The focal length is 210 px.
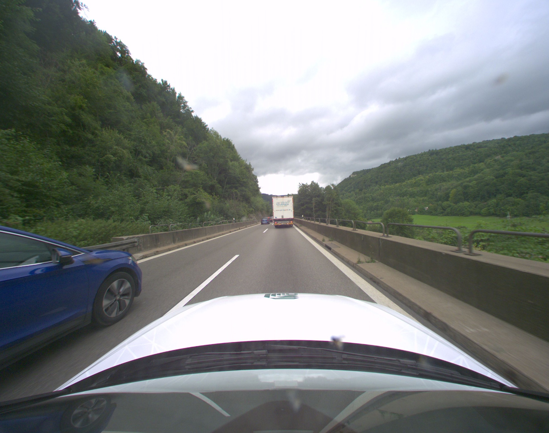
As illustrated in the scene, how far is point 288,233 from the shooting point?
17719mm

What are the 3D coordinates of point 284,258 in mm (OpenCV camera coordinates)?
(233, 1516, 7317)

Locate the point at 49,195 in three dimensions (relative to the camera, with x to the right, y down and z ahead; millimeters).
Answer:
(-9594, -841, 8605)

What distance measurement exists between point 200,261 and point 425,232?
50.7 ft

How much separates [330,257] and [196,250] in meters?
6.35

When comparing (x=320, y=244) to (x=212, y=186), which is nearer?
(x=320, y=244)

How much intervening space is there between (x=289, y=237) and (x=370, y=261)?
28.5 feet

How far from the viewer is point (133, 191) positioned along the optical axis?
1737 centimetres

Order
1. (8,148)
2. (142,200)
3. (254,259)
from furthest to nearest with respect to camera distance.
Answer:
(142,200), (8,148), (254,259)

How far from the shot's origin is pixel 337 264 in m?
6.18

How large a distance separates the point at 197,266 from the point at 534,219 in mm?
14595

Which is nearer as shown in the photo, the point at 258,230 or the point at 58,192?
the point at 58,192

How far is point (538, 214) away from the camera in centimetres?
906

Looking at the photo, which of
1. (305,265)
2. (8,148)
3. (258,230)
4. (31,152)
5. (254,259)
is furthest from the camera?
(258,230)

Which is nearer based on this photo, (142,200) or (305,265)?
(305,265)

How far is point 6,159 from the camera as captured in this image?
7.41m

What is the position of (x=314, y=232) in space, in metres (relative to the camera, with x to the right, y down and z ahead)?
(2.75, 1.34, 15.68)

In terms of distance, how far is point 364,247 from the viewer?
6879 millimetres

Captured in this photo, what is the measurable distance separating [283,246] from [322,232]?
4.56 metres

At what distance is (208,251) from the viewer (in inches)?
373

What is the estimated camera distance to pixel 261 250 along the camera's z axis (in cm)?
923

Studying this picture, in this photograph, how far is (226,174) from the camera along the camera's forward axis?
5577 centimetres

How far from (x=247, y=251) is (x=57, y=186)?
8.79 m
